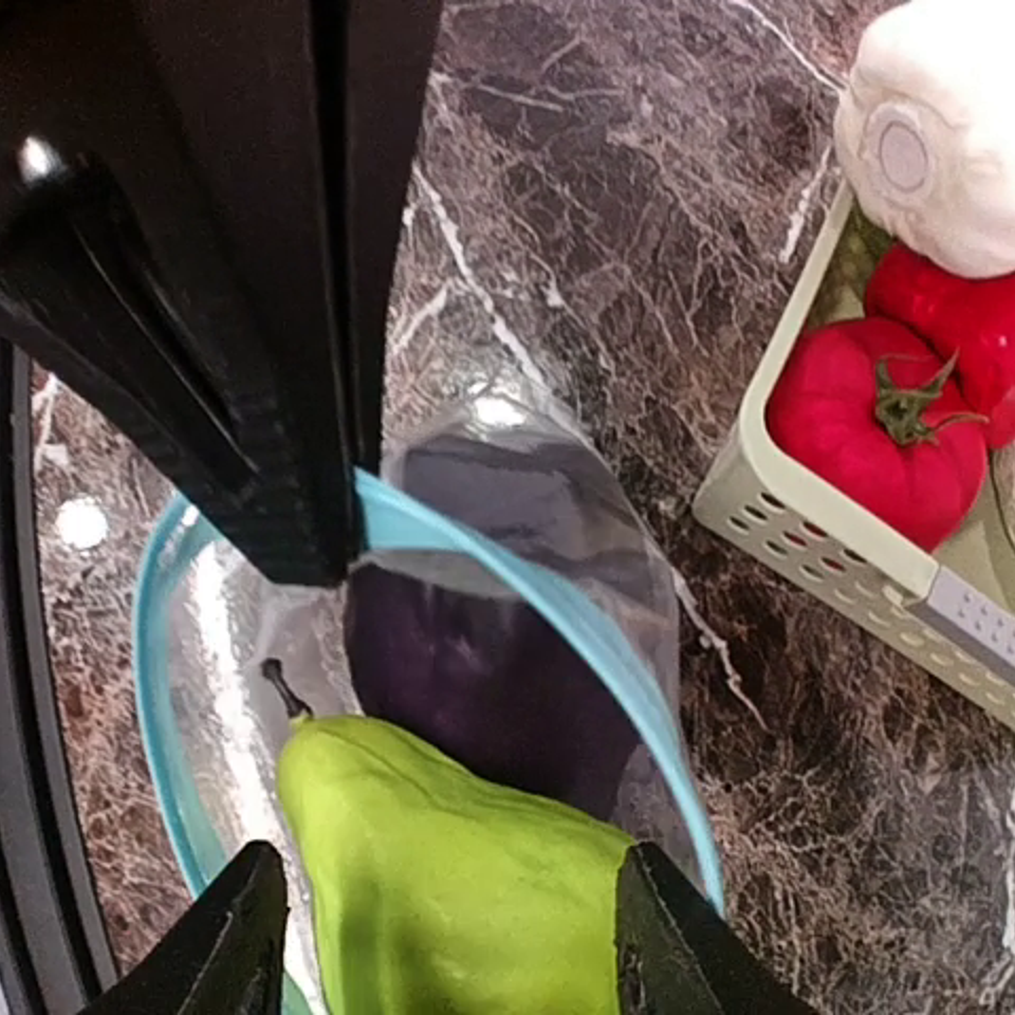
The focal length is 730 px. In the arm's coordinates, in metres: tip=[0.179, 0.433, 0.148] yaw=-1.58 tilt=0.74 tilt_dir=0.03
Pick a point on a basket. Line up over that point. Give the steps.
Basket: at (961, 612)
Where the gripper would land: (454, 862)
Error right in the picture: about 0.123 m
Error up in the picture: about 0.041 m
Picture right, in the arm's axes = (cos(yaw), sin(yaw)) = (cos(-1.58), sin(-1.58)) = (-0.009, -1.000)
Picture up, in the arm's axes = (-sin(yaw), cos(yaw)) = (1.000, -0.009)
Move = error right * picture right + error up * picture up = 0.123 * (-0.009, -1.000) + 0.041 * (1.000, -0.009) = (0.040, -0.123) m
Target = tip + move = (0.179, 0.433) + (0.040, -0.123) = (0.219, 0.310) m
Distance to move = sqrt(0.040^2 + (-0.123)^2) = 0.129 m
Lined up before the move (within 0.02 m)? 0.129 >= 0.02, so no
